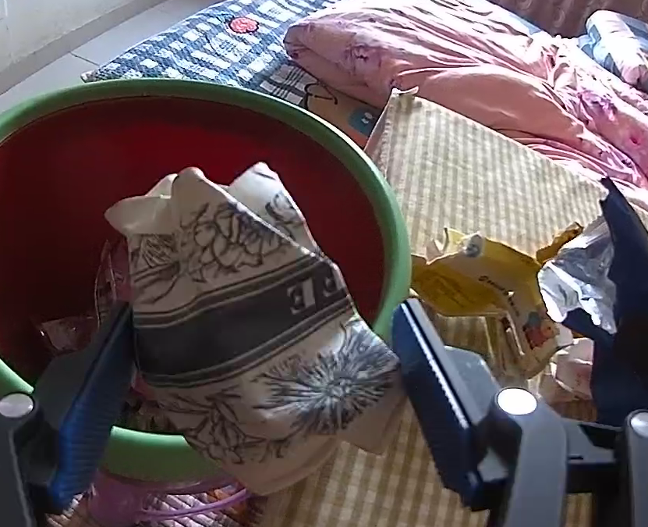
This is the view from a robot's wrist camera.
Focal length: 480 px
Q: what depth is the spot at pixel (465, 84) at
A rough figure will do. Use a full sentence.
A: The distance between the camera and the spot at pixel (465, 84) comes out to 938 millimeters.
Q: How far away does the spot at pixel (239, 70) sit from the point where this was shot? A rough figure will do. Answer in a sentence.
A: Measured from the camera, the spot at pixel (239, 70) is 984 millimeters away.
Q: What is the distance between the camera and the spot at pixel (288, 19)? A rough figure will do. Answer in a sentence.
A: The spot at pixel (288, 19) lies at roughly 1213 millimeters from the camera.
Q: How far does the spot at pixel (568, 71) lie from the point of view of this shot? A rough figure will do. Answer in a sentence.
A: The distance between the lens and the spot at pixel (568, 71) is 1235 millimeters.
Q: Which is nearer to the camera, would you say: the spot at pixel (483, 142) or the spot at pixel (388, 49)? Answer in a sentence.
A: Comparing the spot at pixel (483, 142) with the spot at pixel (388, 49), the nearer to the camera is the spot at pixel (483, 142).
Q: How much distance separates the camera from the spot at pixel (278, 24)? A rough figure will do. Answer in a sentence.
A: In this image, the depth of the spot at pixel (278, 24) is roughly 1182 millimeters.
